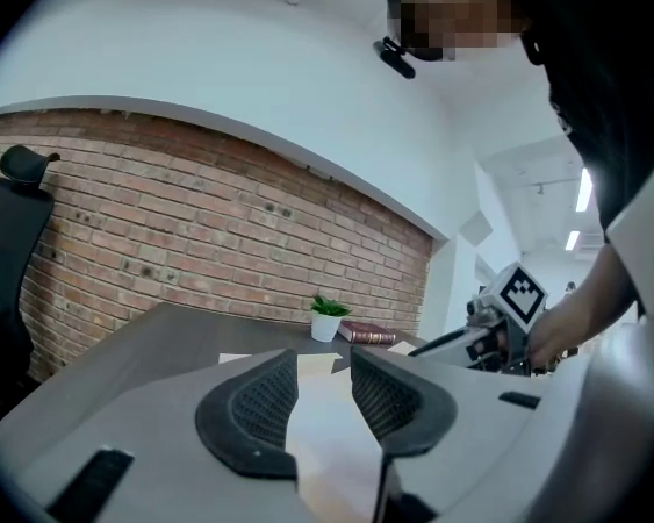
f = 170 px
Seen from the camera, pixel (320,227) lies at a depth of 78.9cm.
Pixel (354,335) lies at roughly 63.0cm from the camera.
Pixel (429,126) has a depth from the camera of 103.9cm.
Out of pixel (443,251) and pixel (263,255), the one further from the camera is pixel (443,251).
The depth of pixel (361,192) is 83.2cm.
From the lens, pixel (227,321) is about 53.4cm away.
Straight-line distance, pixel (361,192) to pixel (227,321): 81.0cm.
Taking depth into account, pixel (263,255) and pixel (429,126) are 149.4cm apart.
